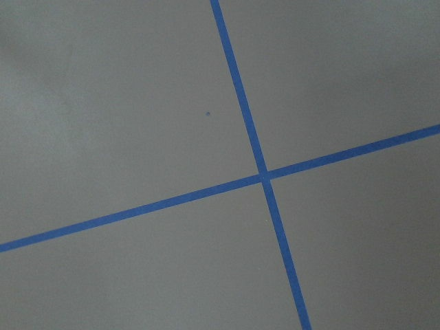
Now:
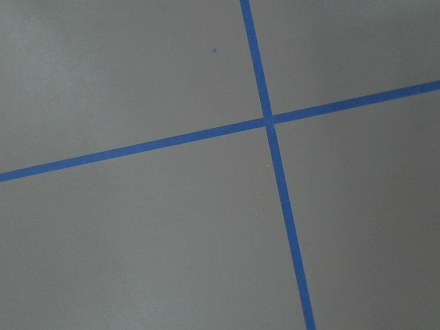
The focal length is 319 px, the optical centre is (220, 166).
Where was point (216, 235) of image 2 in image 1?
[221, 294]
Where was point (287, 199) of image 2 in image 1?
[289, 253]
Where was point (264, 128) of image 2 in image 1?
[260, 184]
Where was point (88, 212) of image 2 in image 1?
[93, 277]
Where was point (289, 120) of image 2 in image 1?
[284, 175]
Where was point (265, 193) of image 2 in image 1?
[266, 248]
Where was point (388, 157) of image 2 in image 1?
[383, 205]
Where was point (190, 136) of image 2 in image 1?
[189, 196]
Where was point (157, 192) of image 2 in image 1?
[160, 253]
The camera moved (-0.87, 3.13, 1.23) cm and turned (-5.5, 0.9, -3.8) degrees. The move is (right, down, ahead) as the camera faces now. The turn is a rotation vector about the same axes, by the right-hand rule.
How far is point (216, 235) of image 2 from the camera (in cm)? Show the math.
Match in image 1: (221, 294)
Lens distortion: small
Without the rotation = (221, 294) rotated by (5.5, -0.9, 3.8) degrees = (209, 259)
Disparity in y = 259 - 235 = 24 px
Pixels from centre = 259 - 166 = 93 px
Depth = (focal length × move down - pixels from centre × move ahead) / disparity = (319 × 3.13 - 93 × 1.23) / 24 = (998.47 - 114.39) / 24 = 884.08 / 24 = 36.8 cm
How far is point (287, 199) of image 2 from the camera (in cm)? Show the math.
Match in image 1: (289, 253)
Lens distortion: small
Without the rotation = (289, 253) rotated by (5.5, -0.9, 3.8) degrees = (278, 225)
Disparity in y = 225 - 199 = 26 px
Pixels from centre = 225 - 166 = 59 px
Depth = (focal length × move down - pixels from centre × move ahead) / disparity = (319 × 3.13 - 59 × 1.23) / 26 = (998.47 - 72.57) / 26 = 925.9 / 26 = 35.6 cm
